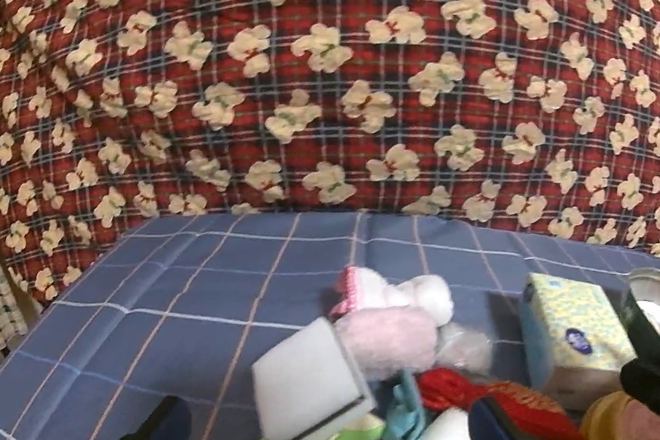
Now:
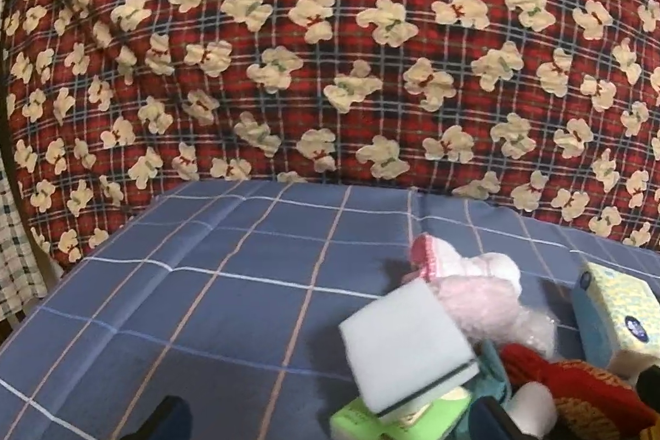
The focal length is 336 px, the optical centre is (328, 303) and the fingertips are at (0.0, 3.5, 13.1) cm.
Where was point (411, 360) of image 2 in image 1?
[305, 399]
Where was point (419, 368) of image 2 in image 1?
[312, 406]
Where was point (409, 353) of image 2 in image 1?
[304, 391]
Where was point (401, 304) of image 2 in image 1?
[301, 345]
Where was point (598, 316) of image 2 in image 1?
[539, 330]
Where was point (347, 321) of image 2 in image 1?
[257, 362]
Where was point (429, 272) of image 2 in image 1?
[350, 304]
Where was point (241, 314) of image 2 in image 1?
[184, 353]
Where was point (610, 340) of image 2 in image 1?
[548, 356]
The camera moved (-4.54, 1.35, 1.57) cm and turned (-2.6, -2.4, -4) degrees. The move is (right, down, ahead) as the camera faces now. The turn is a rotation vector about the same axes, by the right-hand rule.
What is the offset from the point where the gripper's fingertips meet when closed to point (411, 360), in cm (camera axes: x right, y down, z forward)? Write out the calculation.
In image 1: (305, 399)
Lens distortion: small
Without the rotation = (305, 399) rotated by (2.6, 2.4, 4) degrees = (313, 381)
Shift in x = 313 - 411 = -98 px
Pixels from centre = 313 - 328 = -15 px
Depth = (focal length * move right - pixels from centre * move ahead) / shift = (336 * (-4.54) - (-15) * 1.57) / (-98) = (-1525.44 - (-23.55)) / (-98) = -1501.89 / (-98) = 15.3 cm
Right of the camera = (x - centre x) * depth / focal length = (411 - 328) * 15.3 / 336 = 3.8 cm
Down from the camera = (y - centre y) * depth / focal length = (360 - 303) * 15.3 / 336 = 2.6 cm
Offset = (right, down, depth) - fingertips = (3.8, 2.6, 15.3) - (0.0, 3.5, 13.1) = (3.8, -0.9, 2.2) cm
Is that point where the fingertips would close? no
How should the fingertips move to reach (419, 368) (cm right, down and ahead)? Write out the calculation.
In image 1: (312, 406)
Lens distortion: small
Without the rotation = (312, 406) rotated by (2.6, 2.4, 4) degrees = (320, 389)
Shift in x = 320 - 419 = -99 px
Pixels from centre = 320 - 328 = -8 px
Depth = (focal length * move right - pixels from centre * move ahead) / shift = (336 * (-4.54) - (-8) * 1.57) / (-99) = (-1525.44 - (-12.56)) / (-99) = -1512.88 / (-99) = 15.3 cm
Right of the camera ≈ 4.3 cm
Down from the camera ≈ 3.1 cm
Offset = (right, down, depth) - fingertips = (4.3, 3.1, 15.3) - (0.0, 3.5, 13.1) = (4.3, -0.4, 2.2) cm
Is that point where the fingertips would close? no
